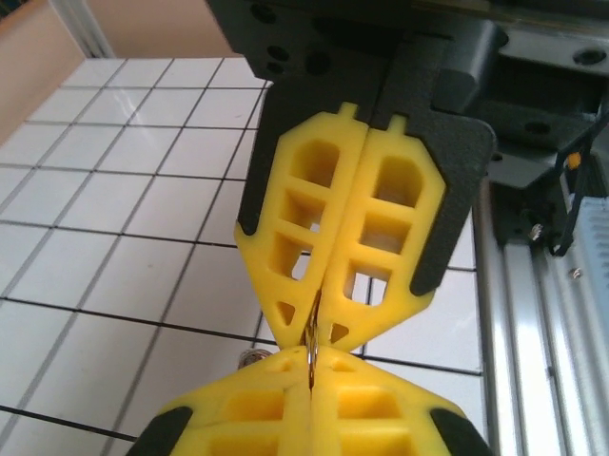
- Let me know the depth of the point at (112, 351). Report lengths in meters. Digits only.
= 0.363
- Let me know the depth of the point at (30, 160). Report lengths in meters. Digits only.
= 0.563
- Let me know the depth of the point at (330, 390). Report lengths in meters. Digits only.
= 0.070
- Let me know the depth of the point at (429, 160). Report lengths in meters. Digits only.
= 0.081
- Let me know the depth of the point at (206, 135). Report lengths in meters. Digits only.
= 0.545
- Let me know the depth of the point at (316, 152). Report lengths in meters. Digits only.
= 0.093
